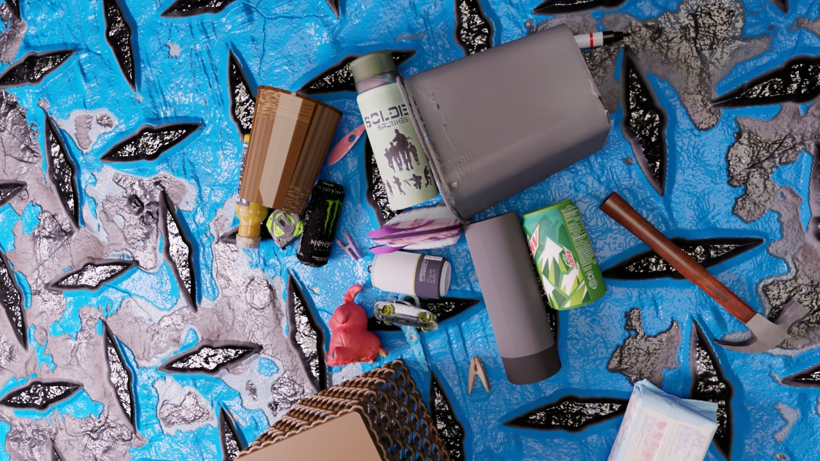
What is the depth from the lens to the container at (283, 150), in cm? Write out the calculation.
Edge pixels: (300, 93), (270, 207)
True size across the view ~ 18.0 cm
Apparent size = sqrt((300 - 270)**2 + (207 - 93)**2) = 118 px
Focal length ~ 590 px
Distance from the camera = focal length * true size / apparent size = 590 * 18.0 / 118 = 90.0 cm
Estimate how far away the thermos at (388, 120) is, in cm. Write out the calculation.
Edge pixels: (366, 54), (415, 204)
True size across the view ~ 23.8 cm
Apparent size = sqrt((415 - 366)**2 + (204 - 54)**2) = 158 px
Distance from the camera = focal length * true size / apparent size = 590 * 23.8 / 158 = 88.9 cm
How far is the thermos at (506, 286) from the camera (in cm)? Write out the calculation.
Edge pixels: (490, 218), (539, 381)
True size across the view ~ 25.1 cm
Apparent size = sqrt((539 - 490)**2 + (381 - 218)**2) = 170 px
Distance from the camera = focal length * true size / apparent size = 590 * 25.1 / 170 = 87.1 cm
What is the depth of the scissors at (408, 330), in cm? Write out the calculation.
Edge pixels: (412, 295), (424, 371)
True size across the view ~ 12.3 cm
Apparent size = sqrt((424 - 412)**2 + (371 - 295)**2) = 77 px
Distance from the camera = focal length * true size / apparent size = 590 * 12.3 / 77 = 94.2 cm
